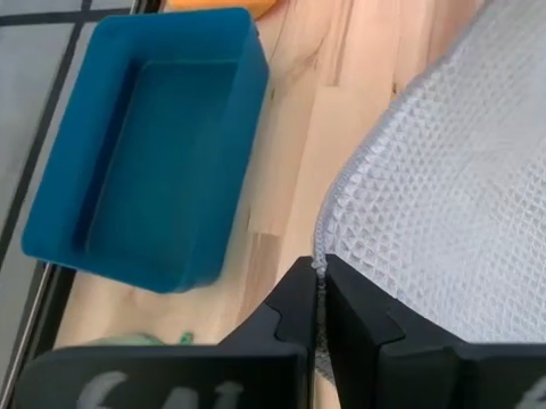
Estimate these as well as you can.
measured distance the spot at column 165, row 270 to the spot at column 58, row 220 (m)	0.12
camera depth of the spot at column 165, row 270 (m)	0.36
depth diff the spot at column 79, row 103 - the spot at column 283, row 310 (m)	0.32
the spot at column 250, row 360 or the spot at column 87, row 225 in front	spot at column 250, row 360
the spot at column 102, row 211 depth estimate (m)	0.40
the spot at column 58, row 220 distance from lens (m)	0.37
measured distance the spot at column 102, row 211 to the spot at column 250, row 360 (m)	0.41
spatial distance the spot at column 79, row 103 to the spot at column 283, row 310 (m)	0.40
